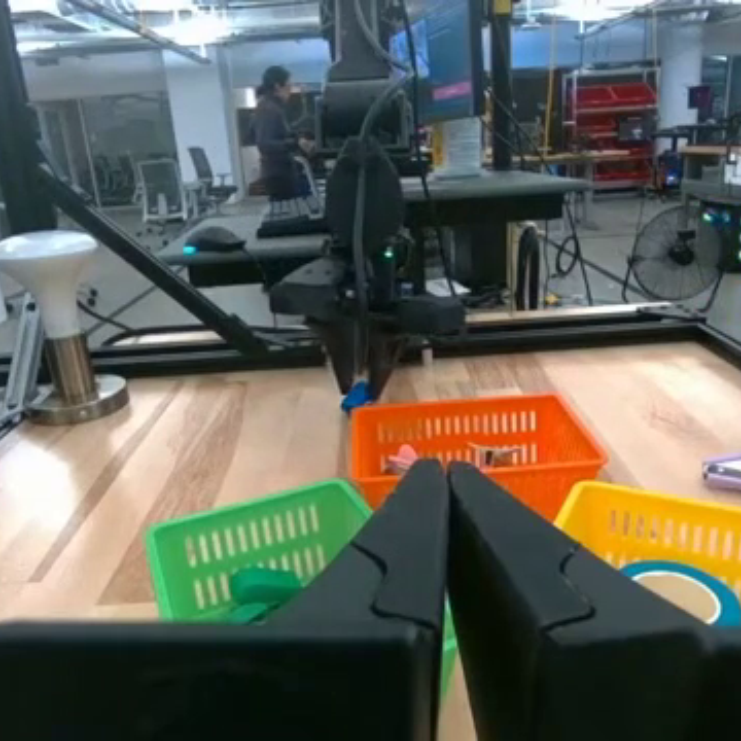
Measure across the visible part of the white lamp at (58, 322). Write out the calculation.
Real span ≈ 18.0 cm
Edge pixels: (40, 234), (80, 421)
Apparent span = √((80 − 40)² + (421 − 234)²) = 191 px
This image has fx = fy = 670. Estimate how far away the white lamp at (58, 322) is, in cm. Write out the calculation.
Depth = focal length × real span ÷ apparent span = 670 × 18.0 ÷ 191 = 63.1 cm
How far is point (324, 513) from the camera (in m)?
0.38
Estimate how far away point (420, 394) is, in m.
0.66
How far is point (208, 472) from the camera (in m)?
0.53
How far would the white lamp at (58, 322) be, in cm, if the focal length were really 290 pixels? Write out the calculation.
Depth = focal length × real span ÷ apparent span = 290 × 18.0 ÷ 191 = 27.3 cm
